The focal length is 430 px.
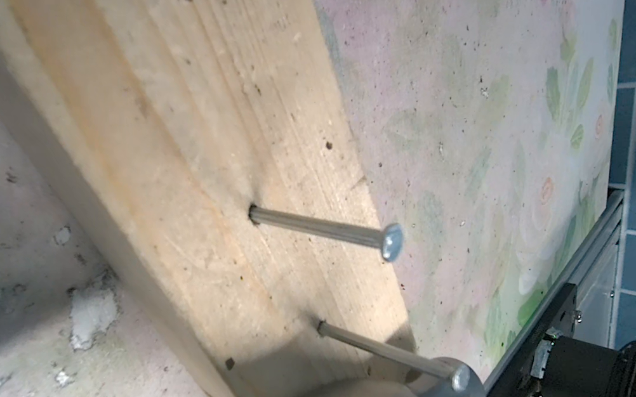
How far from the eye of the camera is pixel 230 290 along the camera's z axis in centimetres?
11.4

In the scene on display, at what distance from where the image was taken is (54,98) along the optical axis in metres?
0.080

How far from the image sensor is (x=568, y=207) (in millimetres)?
472

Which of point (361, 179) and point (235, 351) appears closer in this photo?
point (235, 351)

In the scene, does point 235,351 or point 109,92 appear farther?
point 235,351

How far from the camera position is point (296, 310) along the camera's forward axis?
0.133 m

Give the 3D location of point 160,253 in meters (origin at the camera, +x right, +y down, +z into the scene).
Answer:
(-0.038, 0.013, 0.098)

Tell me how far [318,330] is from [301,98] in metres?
0.070

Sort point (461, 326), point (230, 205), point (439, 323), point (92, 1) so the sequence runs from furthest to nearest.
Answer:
1. point (461, 326)
2. point (439, 323)
3. point (230, 205)
4. point (92, 1)

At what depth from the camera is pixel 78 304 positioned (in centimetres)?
12.0

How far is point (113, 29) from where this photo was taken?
88mm

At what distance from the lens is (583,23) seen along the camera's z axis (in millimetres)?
423

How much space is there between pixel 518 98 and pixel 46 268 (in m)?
0.329

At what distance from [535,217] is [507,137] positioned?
10.2 centimetres

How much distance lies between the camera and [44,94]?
79 mm

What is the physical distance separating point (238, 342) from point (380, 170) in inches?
5.18

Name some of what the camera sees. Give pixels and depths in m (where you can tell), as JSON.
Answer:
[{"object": "plank", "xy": [174, 106], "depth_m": 0.098}, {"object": "end nail", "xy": [377, 352]}]

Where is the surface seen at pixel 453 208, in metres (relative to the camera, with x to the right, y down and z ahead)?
(0.086, 0.009, 0.288)
